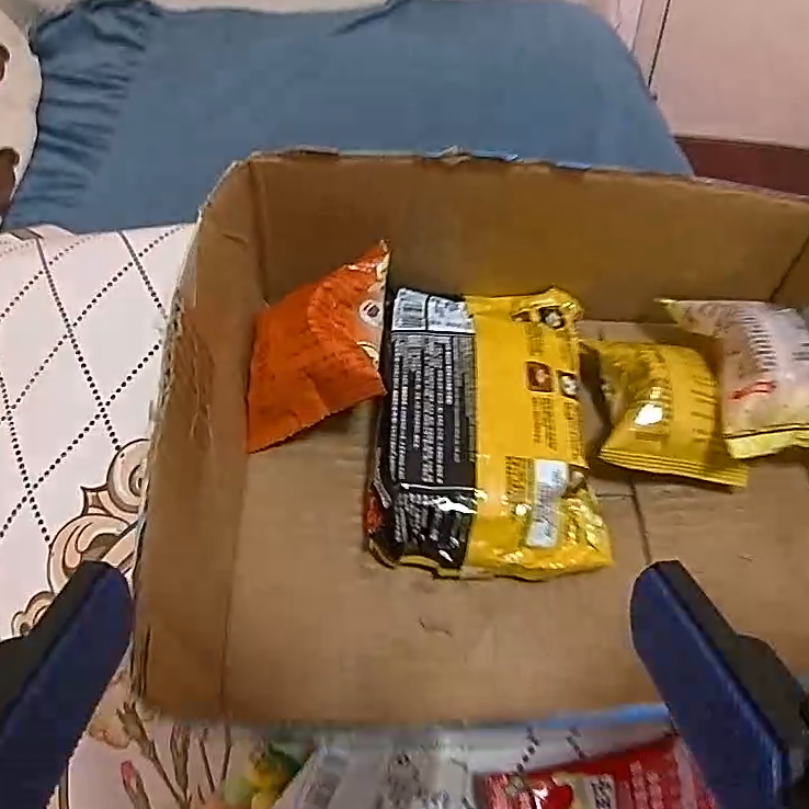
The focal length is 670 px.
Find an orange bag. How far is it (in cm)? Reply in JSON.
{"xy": [315, 351], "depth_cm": 29.3}
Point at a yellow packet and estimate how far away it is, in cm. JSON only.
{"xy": [661, 396], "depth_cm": 29.7}
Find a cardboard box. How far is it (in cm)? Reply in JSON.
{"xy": [265, 614], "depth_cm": 26.8}
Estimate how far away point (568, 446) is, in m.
0.285
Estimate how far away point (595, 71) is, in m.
1.139
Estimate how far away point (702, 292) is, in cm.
35.6
